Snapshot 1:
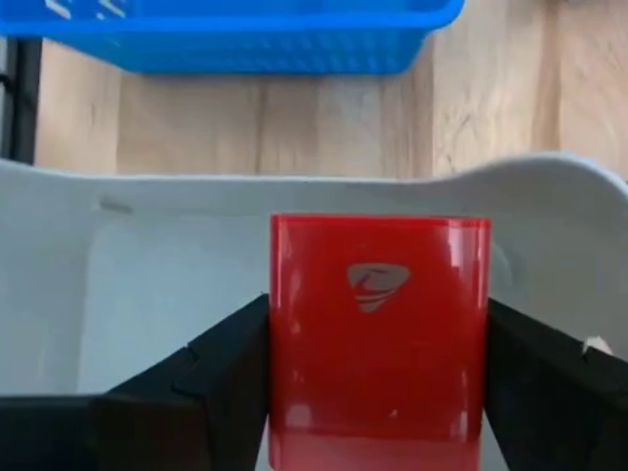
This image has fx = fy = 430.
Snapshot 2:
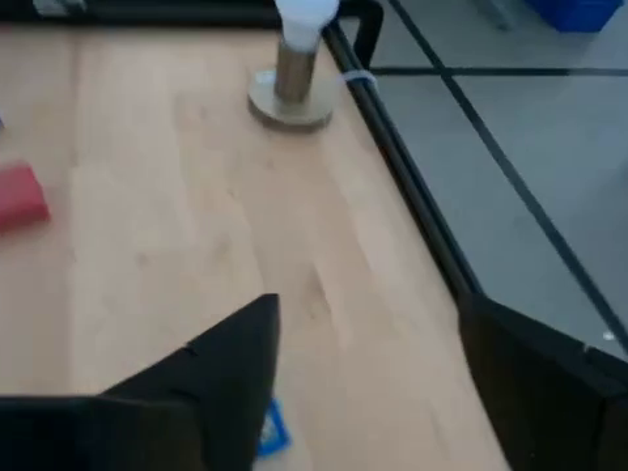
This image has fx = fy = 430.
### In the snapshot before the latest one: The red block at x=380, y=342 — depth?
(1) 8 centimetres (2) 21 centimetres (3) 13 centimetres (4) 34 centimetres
1

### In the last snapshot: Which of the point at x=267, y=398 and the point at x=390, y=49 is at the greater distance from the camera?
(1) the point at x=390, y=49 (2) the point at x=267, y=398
1

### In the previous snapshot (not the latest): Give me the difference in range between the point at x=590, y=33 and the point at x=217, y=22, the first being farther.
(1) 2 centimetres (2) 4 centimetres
2

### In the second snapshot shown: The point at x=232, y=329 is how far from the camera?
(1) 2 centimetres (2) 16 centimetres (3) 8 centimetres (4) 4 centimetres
3

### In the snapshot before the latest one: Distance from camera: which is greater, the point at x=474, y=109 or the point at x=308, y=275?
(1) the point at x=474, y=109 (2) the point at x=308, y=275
1

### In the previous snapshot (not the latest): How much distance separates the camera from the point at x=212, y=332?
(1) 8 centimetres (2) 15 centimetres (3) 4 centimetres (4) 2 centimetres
1

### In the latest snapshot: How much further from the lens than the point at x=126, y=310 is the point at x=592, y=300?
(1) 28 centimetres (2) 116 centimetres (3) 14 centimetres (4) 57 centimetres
2

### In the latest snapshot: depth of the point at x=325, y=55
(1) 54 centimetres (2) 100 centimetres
1

